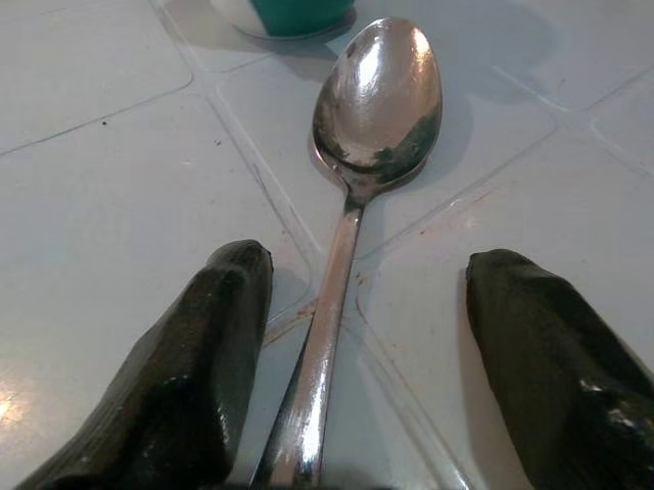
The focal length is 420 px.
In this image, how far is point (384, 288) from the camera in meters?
0.104

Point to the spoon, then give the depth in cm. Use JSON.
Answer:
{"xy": [358, 195], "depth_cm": 11.7}

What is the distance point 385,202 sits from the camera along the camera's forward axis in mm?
120

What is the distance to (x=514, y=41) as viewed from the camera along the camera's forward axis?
17.1 centimetres

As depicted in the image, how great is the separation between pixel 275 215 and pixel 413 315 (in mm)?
46

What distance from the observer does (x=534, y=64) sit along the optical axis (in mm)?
161

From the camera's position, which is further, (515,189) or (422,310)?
(515,189)

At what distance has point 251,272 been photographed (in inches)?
3.51

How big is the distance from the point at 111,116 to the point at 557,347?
0.486ft

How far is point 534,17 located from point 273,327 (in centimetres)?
18.1

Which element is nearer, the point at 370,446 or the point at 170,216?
the point at 370,446

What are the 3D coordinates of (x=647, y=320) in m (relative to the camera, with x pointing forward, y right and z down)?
(0.095, 0.074, 0.018)

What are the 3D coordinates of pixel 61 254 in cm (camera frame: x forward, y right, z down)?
(10.8, -6.9, 0.4)

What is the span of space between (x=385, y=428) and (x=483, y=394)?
2.2 cm

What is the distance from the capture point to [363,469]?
79mm

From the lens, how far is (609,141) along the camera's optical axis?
13.5cm

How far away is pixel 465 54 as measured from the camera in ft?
0.542

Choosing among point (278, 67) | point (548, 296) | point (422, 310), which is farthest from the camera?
point (278, 67)
